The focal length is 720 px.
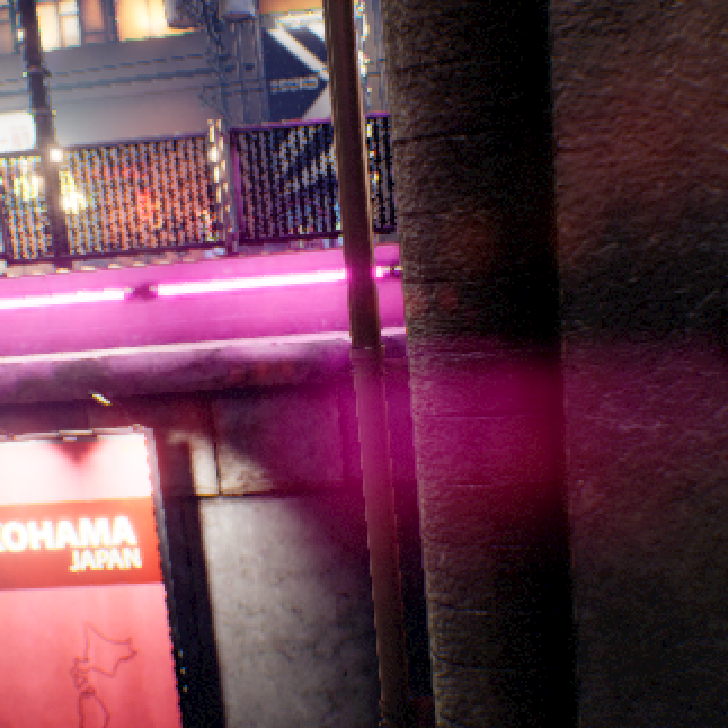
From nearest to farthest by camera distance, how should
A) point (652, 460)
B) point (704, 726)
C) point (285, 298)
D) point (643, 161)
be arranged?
point (643, 161) → point (652, 460) → point (704, 726) → point (285, 298)

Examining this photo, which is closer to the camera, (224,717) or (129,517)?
(129,517)

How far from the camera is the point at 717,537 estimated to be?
3.94 meters

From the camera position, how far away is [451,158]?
13.1 feet

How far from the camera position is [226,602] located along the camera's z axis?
7.08 metres

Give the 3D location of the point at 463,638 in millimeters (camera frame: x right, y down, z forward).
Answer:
(602, 1695, 4559)

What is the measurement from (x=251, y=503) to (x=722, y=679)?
13.6ft

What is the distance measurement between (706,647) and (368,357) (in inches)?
98.2

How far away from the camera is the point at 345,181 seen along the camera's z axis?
4.52 m

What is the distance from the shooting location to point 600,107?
11.7 ft

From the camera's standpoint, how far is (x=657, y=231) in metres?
3.66

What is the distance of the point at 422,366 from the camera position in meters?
4.32

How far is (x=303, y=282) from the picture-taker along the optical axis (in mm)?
6606

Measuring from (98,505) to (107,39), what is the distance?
59.0 ft

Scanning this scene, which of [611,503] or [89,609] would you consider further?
[89,609]

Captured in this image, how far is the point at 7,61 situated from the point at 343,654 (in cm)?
1901

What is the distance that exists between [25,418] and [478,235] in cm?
488

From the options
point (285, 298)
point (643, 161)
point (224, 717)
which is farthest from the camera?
point (224, 717)

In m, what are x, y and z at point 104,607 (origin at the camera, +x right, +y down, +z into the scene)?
(-2.33, 2.17, 6.40)

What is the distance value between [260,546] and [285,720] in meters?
1.84

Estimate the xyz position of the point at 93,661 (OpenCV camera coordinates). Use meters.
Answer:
(-2.46, 2.69, 6.50)

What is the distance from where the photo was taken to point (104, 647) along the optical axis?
647cm
